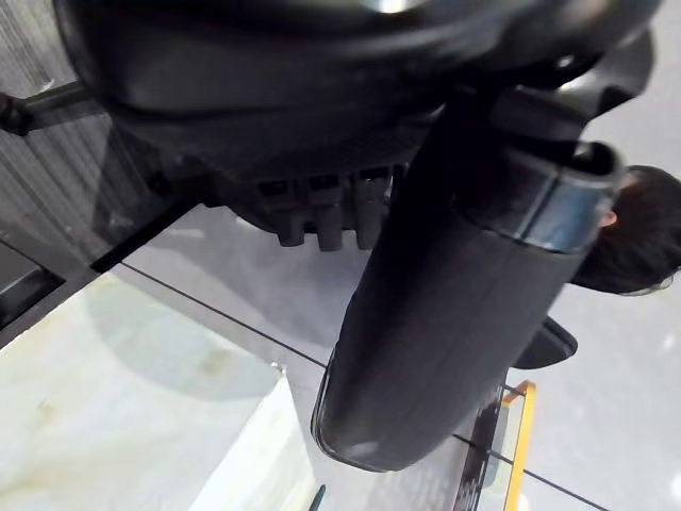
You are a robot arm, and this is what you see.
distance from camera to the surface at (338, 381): 2.9 in
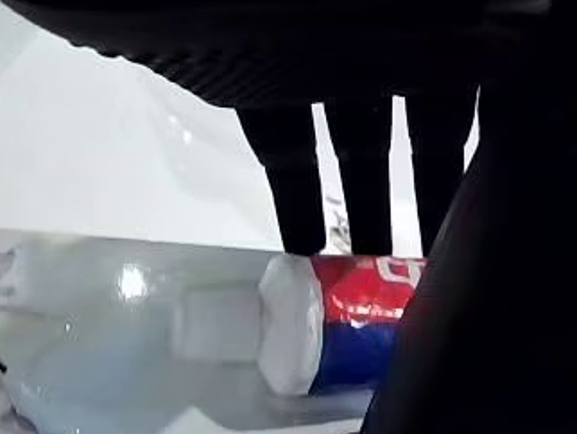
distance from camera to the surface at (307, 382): 4.7 in
